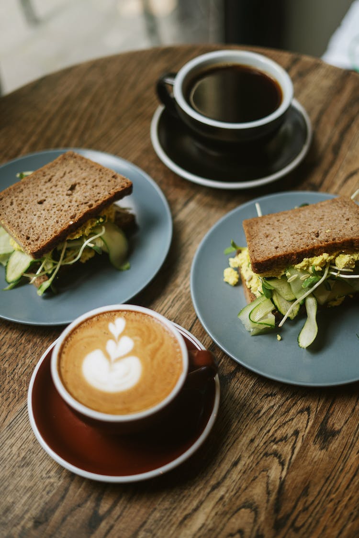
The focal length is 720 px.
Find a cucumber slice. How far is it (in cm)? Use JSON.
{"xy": [308, 323], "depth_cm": 56.8}
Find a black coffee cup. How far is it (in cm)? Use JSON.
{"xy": [229, 95], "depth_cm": 68.4}
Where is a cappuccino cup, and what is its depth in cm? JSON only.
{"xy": [125, 367], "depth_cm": 50.6}
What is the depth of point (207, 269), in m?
0.611
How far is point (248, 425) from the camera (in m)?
0.543
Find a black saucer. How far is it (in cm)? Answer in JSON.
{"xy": [233, 157], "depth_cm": 68.5}
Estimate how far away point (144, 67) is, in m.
0.799
